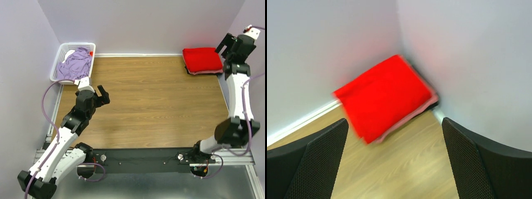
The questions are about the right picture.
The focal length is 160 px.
- How far forward is the red t-shirt at (385, 97), measured from the fingertips along where the gripper points? (in cm) Format: JSON
- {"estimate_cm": 23.1}
- What's the approach-axis offset to the salmon-pink t-shirt at (410, 118) from the fingertips? (in cm) Format: JSON
- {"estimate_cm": 18.6}
- Whether the red t-shirt at (385, 97) is to the gripper's right. Format: JSON
- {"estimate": false}
- Is the salmon-pink t-shirt at (410, 118) rightward of where the gripper currently is? Format: JSON
- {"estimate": true}
